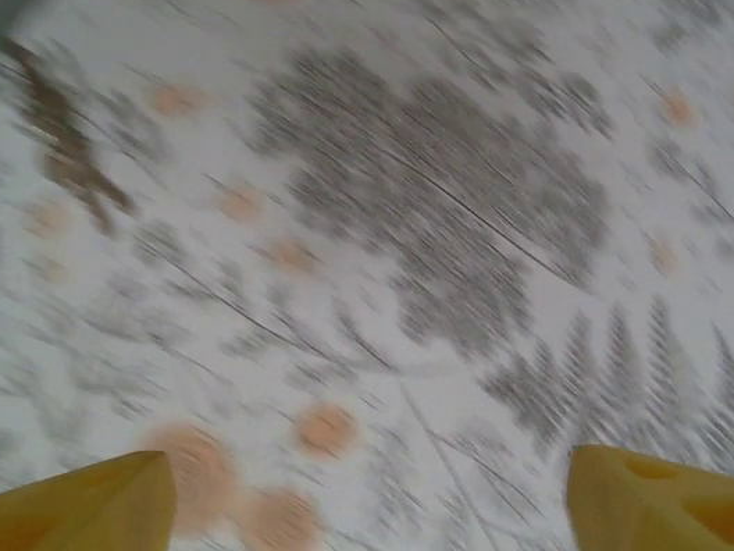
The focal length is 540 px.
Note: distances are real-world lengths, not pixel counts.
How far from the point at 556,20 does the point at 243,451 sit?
222mm

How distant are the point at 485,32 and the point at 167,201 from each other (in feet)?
0.49

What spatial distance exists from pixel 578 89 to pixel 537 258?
0.253 ft

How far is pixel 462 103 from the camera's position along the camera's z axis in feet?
0.74

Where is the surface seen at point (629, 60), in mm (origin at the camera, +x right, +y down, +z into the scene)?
(117, -96, 240)

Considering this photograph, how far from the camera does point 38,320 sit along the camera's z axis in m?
0.19

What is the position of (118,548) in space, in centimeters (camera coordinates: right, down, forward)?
(-3.5, 3.8, 7.4)

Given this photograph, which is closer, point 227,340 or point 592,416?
point 227,340

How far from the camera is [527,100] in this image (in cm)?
23.1

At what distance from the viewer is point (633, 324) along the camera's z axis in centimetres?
23.1

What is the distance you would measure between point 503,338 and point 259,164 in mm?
120

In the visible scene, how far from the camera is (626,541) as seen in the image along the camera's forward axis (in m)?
0.07

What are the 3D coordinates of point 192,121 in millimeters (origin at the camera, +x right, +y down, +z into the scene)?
(-67, -59, 207)

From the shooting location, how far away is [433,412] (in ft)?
0.70

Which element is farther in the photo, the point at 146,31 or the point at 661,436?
the point at 661,436

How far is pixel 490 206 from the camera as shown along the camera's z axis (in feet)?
0.74

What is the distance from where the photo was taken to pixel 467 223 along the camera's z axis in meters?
0.22

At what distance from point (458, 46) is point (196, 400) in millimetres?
177

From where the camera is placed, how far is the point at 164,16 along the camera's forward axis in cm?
20.9

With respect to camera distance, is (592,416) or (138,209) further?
(592,416)

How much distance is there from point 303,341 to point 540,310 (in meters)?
0.10
